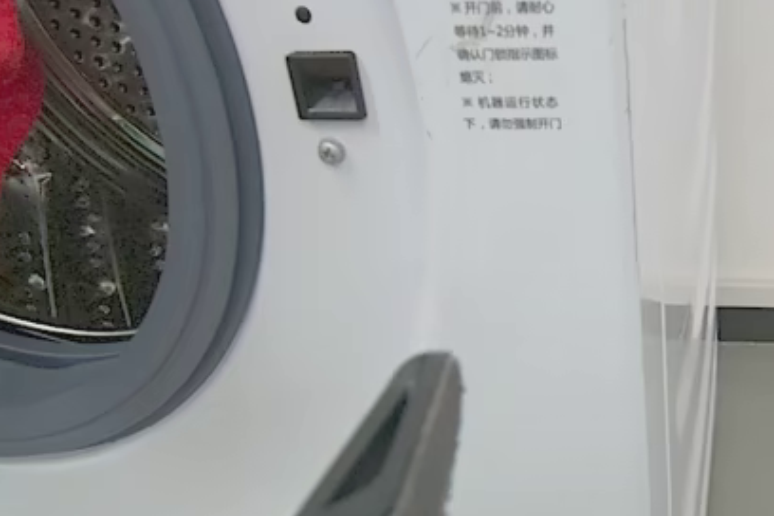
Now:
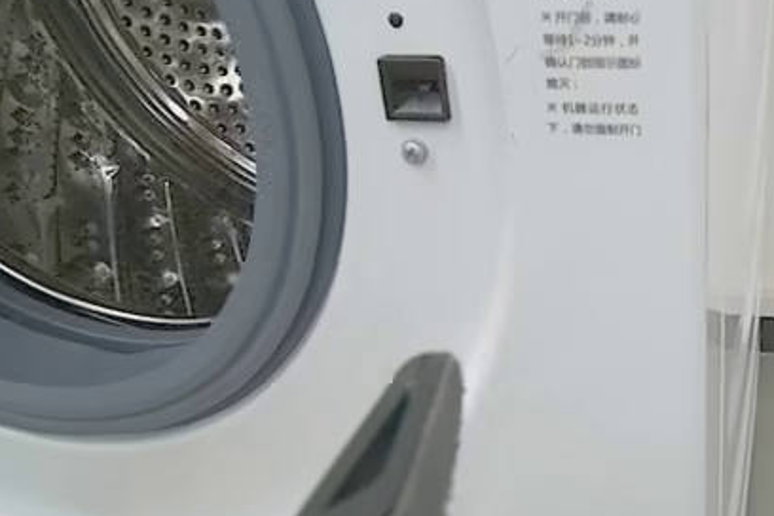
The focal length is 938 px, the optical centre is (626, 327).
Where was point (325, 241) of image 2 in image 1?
[244, 247]
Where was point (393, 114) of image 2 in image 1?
[306, 113]
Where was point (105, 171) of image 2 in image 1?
[36, 179]
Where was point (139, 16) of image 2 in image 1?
[68, 18]
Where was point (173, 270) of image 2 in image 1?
[111, 279]
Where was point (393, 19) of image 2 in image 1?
[300, 14]
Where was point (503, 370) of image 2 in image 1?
hidden
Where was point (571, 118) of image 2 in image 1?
[489, 113]
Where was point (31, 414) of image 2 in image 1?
out of view
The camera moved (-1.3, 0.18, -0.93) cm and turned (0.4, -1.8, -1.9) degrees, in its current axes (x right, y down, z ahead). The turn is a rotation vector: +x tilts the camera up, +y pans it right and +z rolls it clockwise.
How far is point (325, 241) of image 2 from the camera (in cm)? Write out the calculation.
Same point in image 1: (244, 247)
Lens distortion: small
With the camera's turn undone = (244, 247) rotated by (-0.4, 1.8, 1.9) degrees = (281, 243)
Parallax in x = 281 - 325 = -44 px
Pixels from centre = 281 - 626 = -345 px
Depth = (focal length * move right - pixels from centre * move ahead) / parallax = (938 * (-1.3) - (-345) * (-0.93)) / (-44) = (-1219.4 - 320.85) / (-44) = -1540.25 / (-44) = 35.0 cm
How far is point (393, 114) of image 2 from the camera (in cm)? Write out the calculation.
Same point in image 1: (306, 113)
Lens distortion: small
With the camera's turn undone = (306, 113) rotated by (-0.4, 1.8, 1.9) degrees = (346, 112)
Parallax in x = 346 - 393 = -47 px
Pixels from centre = 346 - 626 = -280 px
Depth = (focal length * move right - pixels from centre * move ahead) / parallax = (938 * (-1.3) - (-280) * (-0.93)) / (-47) = (-1219.4 - 260.4) / (-47) = -1479.8 / (-47) = 31.5 cm
